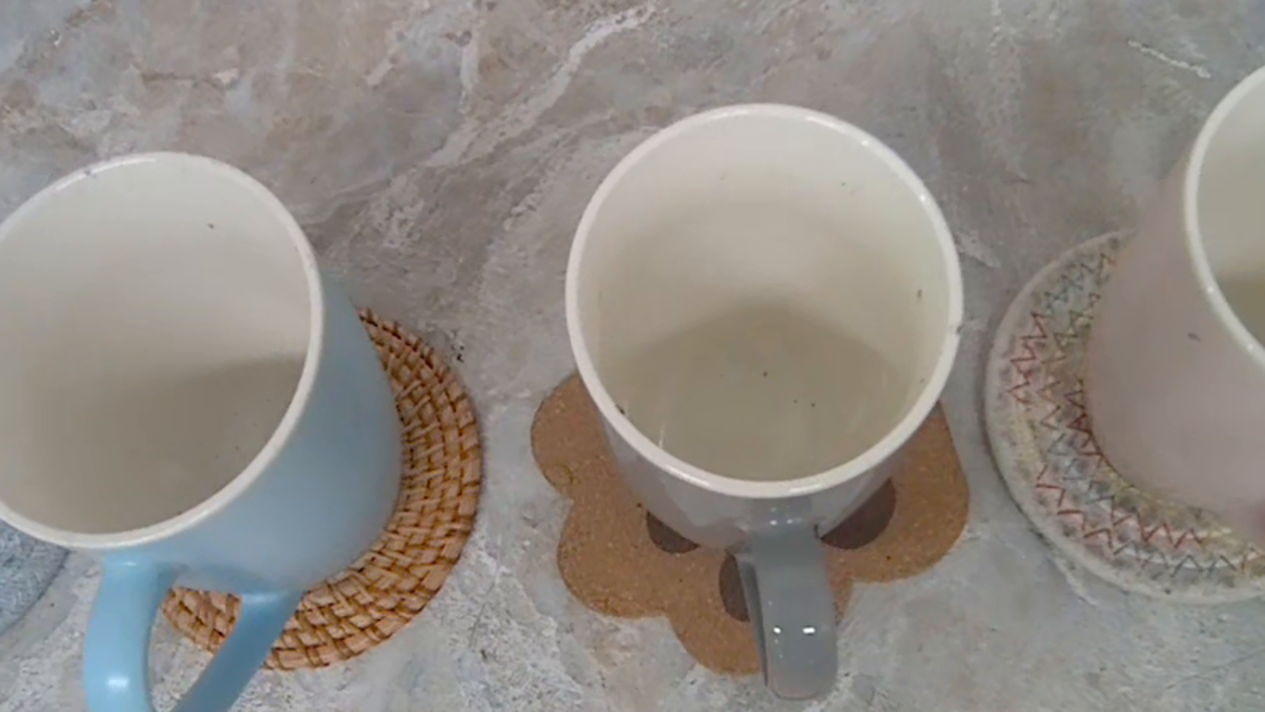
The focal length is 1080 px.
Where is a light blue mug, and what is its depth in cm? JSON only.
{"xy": [83, 407], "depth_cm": 25.9}
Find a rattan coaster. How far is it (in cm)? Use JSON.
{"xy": [351, 615], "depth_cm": 31.6}
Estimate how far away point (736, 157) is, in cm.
24.2
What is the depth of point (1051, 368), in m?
0.320
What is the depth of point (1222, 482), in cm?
24.9
